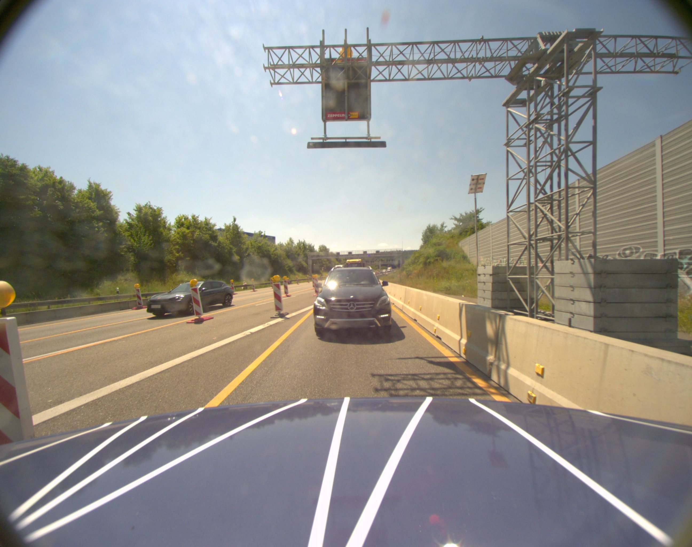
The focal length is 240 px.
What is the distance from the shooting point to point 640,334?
3841 mm

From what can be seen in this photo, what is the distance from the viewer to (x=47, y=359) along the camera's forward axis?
218 inches

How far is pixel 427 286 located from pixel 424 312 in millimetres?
14342

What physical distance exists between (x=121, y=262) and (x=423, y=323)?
33650 mm

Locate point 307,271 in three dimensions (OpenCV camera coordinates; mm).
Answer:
(-12135, -1369, 74395)

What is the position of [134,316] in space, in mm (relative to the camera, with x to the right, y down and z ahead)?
(-10809, 2036, 12359)

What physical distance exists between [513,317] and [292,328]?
622cm

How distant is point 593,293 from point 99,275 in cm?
3361

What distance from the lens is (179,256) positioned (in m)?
34.6

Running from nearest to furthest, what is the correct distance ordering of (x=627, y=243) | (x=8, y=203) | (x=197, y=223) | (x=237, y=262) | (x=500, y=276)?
(x=500, y=276) → (x=627, y=243) → (x=8, y=203) → (x=197, y=223) → (x=237, y=262)

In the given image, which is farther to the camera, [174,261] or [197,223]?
[197,223]

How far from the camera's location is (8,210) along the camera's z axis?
18.1 meters

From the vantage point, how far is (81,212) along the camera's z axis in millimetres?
22635

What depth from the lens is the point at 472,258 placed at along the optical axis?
102 ft

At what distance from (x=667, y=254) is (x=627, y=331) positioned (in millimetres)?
8259

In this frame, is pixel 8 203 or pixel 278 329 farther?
pixel 8 203

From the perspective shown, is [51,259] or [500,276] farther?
[51,259]

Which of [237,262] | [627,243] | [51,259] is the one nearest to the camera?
[627,243]

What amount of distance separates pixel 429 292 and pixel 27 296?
93.3ft

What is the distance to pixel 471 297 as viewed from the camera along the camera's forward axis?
13.6 metres

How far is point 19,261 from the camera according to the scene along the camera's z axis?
1858 cm

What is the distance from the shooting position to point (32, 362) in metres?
5.41

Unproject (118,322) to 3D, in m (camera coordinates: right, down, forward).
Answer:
(-10.03, 2.01, 10.62)
